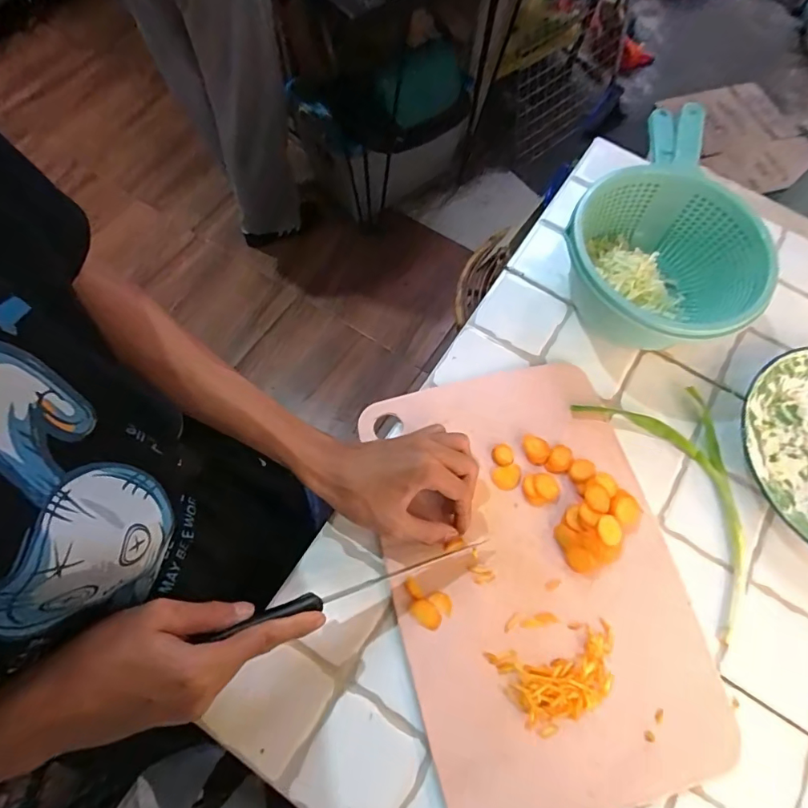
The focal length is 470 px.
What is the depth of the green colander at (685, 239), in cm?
46.4
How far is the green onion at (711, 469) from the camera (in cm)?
42.8
